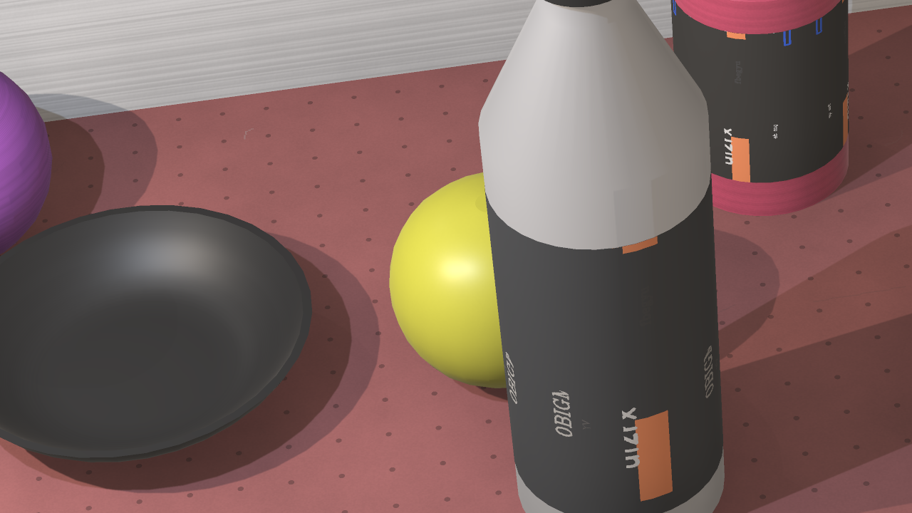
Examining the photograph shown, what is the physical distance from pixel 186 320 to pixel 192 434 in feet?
0.260

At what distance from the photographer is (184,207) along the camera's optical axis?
1.031 m

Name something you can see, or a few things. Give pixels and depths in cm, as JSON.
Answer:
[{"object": "bowl", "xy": [143, 330], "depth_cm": 101.6}]

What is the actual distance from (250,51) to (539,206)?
29.0 cm

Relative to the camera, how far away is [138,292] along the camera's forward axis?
102.9cm

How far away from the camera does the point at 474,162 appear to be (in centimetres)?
107.4

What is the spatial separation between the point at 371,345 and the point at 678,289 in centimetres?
17.2

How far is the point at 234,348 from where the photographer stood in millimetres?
1005

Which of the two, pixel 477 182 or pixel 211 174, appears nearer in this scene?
pixel 477 182

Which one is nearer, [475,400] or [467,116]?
[475,400]

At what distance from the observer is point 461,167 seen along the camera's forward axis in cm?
107.2

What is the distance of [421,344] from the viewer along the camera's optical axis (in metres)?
0.961

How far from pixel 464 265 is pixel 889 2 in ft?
0.841

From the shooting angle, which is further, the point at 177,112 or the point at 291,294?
the point at 177,112

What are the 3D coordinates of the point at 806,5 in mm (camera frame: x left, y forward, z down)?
(-114, 983, -82)

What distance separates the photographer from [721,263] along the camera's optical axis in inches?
40.19

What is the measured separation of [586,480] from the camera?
905mm

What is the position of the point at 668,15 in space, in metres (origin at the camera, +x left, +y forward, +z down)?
(-0.079, 1.112, -0.089)
